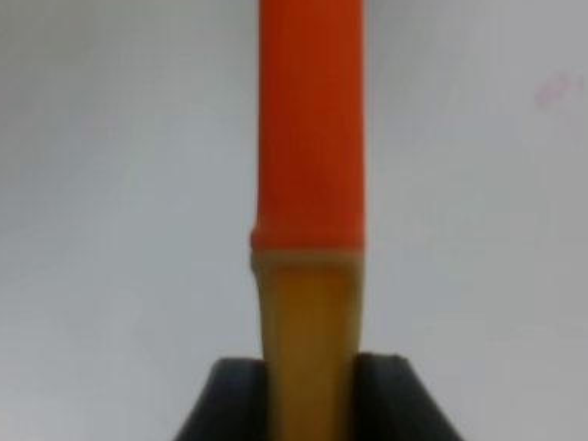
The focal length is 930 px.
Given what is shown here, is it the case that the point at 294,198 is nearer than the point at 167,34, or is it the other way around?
the point at 294,198

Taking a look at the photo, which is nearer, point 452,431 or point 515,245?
point 452,431

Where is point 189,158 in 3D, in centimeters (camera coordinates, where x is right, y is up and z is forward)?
(-3.8, 2.3, 34.0)

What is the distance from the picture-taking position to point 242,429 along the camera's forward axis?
9.7 centimetres

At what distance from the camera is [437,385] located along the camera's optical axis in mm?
375

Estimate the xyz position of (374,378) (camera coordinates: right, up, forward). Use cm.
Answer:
(0.9, -1.8, 10.9)

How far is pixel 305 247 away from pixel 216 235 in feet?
0.787

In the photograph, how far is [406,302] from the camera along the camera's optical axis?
1.206 ft

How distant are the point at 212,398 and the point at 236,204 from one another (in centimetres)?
24.5

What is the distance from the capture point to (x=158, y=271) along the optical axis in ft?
1.131

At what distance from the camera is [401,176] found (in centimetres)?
36.0

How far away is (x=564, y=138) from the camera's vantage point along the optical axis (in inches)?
14.60

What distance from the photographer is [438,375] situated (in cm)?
37.4

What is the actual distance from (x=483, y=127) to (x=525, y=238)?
4.8 centimetres

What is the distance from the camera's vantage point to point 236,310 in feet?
1.158
